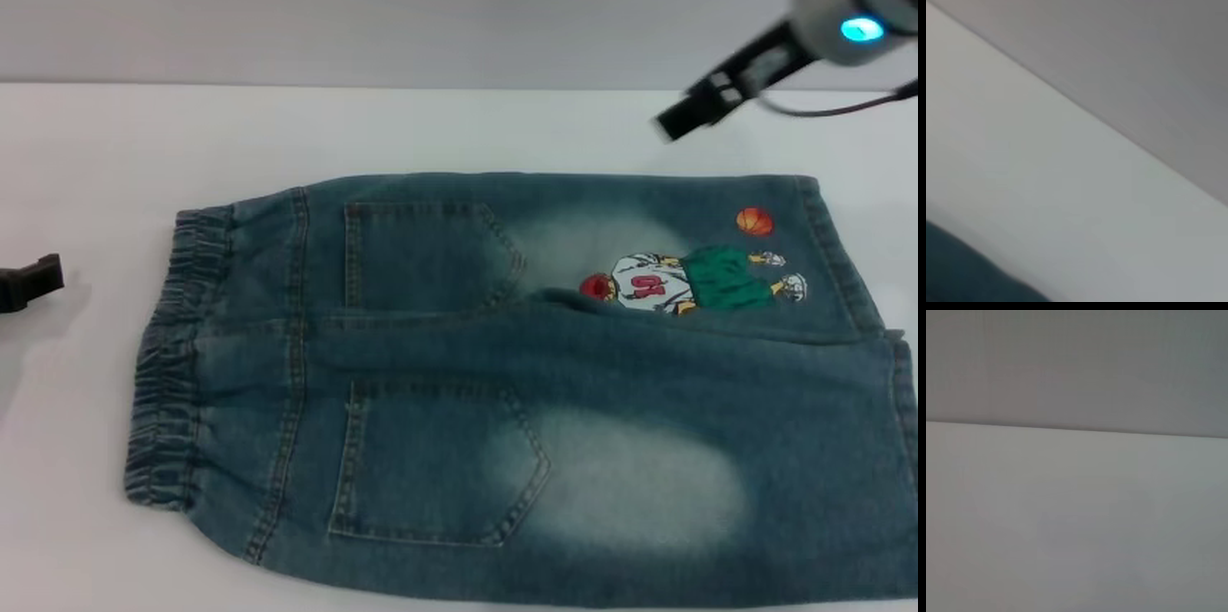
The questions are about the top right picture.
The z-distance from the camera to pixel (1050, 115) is 0.425 m.
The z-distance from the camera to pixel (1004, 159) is 0.403 m.
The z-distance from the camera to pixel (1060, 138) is 0.417 m.
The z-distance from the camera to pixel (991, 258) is 0.364 m.
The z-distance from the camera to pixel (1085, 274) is 0.366 m.
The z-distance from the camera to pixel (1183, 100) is 0.360 m.
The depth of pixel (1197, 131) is 0.370 m.
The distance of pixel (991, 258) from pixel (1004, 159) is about 0.062 m.
